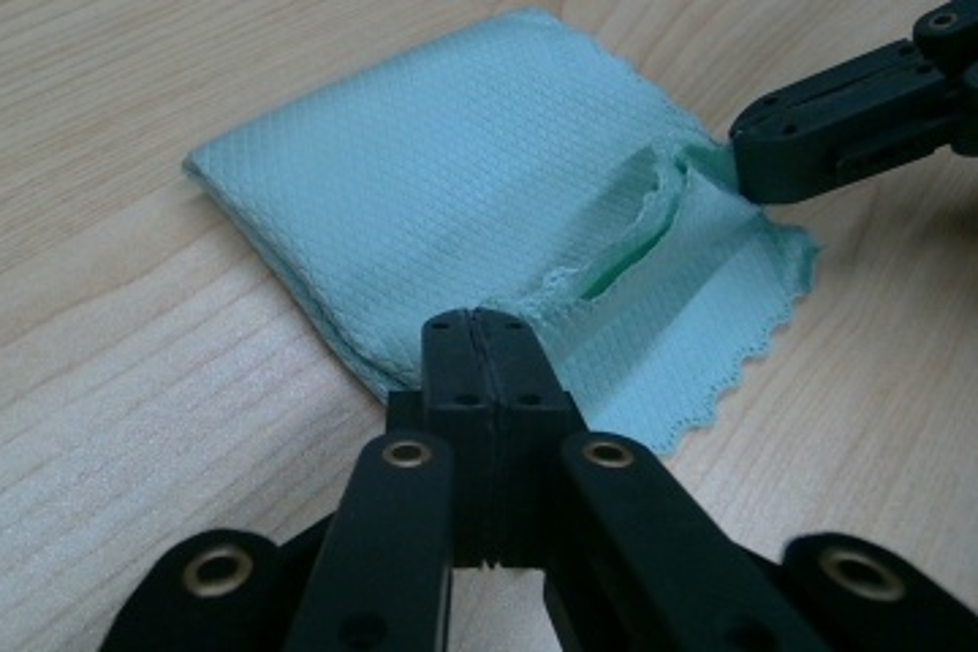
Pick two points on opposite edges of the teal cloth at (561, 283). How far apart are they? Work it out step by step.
Real size ≈ 12.3 cm
Edge pixels: (364, 73), (695, 426)
Size in the image = √((695 − 364)² + (426 − 73)²) = 484 px
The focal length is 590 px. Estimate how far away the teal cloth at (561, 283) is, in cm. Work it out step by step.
Distance from the camera = focal length × real size / size in the image = 590 × 12.3 / 484 = 15.0 cm
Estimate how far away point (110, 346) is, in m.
0.127
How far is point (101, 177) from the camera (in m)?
0.148
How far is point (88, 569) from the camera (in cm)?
10.6
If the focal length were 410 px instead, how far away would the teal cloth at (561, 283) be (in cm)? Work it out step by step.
Distance from the camera = focal length × real size / size in the image = 410 × 12.3 / 484 = 10.4 cm
